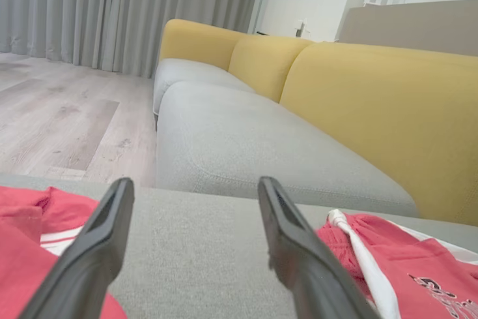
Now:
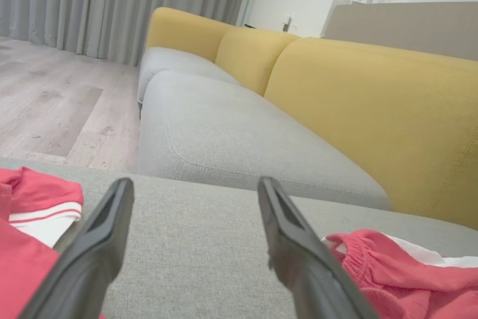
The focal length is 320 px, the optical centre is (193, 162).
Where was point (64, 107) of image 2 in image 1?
[82, 121]
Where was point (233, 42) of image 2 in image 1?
[246, 50]
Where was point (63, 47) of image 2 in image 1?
[79, 63]
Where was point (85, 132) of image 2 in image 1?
[103, 146]
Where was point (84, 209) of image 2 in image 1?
hidden
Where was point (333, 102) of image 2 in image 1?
[351, 107]
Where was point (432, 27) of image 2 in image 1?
[451, 26]
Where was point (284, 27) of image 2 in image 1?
[297, 32]
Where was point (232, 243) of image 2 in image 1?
[260, 258]
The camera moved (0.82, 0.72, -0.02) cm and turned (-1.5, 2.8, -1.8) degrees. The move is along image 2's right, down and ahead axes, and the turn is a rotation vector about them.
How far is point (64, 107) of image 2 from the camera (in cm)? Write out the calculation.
Same point in image 1: (82, 121)
Lens distortion: small
With the camera's turn undone = (82, 121) rotated by (1.5, -2.8, 1.8) degrees = (65, 108)
Disparity in x = 65 - 64 = 1 px, too small to triangulate
Estimated depth ≈ 171.8 cm
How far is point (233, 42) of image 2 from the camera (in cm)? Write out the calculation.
Same point in image 1: (246, 50)
Lens distortion: small
With the camera's turn undone = (246, 50) rotated by (1.5, -2.8, 1.8) degrees = (234, 43)
Disparity in x = 234 - 233 = 1 px, too small to triangulate
Estimated depth ≈ 233.7 cm
